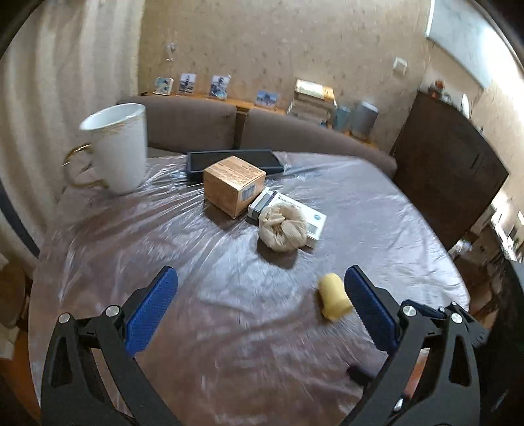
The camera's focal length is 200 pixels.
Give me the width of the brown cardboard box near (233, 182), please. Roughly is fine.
3 in

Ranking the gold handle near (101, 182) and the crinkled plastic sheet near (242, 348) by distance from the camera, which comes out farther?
the gold handle

